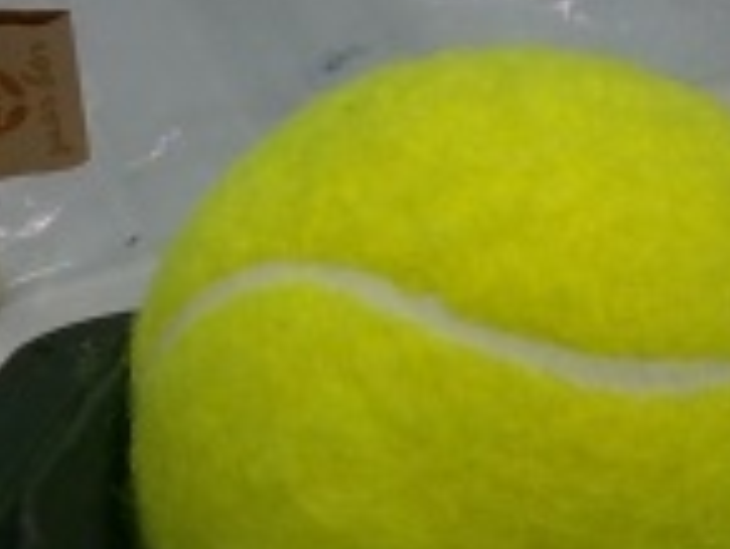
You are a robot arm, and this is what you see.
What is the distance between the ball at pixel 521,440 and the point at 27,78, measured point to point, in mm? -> about 117 millimeters
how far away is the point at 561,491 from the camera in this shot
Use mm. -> about 67 millimeters
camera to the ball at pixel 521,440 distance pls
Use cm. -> about 6.8 centimeters
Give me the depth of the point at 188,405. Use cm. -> about 7.7 centimeters
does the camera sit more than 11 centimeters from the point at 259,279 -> no
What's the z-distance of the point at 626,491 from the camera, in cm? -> about 6.7 centimeters
